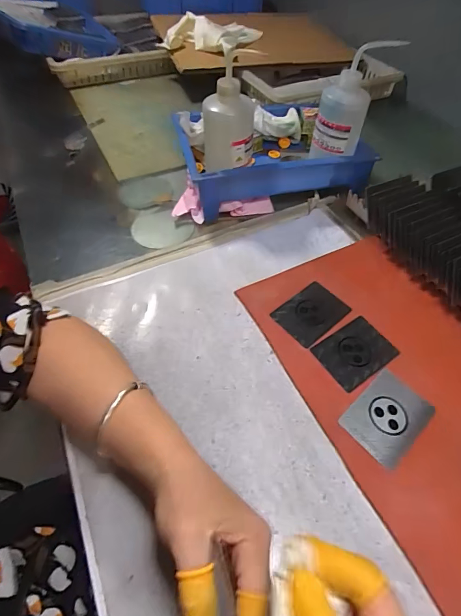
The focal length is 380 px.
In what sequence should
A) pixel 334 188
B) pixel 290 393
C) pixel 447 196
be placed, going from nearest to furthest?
pixel 290 393
pixel 447 196
pixel 334 188

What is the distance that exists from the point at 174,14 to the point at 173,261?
97.2 centimetres

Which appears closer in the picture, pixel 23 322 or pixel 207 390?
pixel 23 322

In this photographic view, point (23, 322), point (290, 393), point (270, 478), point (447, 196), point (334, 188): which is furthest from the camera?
point (334, 188)

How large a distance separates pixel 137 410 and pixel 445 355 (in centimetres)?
35.3

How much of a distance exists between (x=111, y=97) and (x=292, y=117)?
0.561 meters

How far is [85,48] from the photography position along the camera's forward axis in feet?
2.940

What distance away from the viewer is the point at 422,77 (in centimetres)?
93.2

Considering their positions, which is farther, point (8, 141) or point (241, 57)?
point (8, 141)

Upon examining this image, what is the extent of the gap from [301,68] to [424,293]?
76.1cm

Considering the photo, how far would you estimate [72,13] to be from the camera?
1.017m

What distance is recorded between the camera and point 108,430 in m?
0.322

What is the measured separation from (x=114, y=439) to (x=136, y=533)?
9.0cm

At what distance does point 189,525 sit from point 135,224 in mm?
461

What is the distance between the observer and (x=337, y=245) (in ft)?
1.859

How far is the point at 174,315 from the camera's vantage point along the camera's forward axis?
0.482 meters

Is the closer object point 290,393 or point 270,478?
point 270,478

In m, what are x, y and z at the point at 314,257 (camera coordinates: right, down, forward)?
(0.124, -0.077, 0.548)

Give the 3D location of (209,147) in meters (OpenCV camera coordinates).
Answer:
(-0.029, -0.233, 0.523)

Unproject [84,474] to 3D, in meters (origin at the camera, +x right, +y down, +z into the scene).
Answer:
(-0.125, 0.139, 0.375)

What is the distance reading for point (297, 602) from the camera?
0.206 meters

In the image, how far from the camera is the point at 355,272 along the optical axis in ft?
1.738

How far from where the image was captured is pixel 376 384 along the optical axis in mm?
420
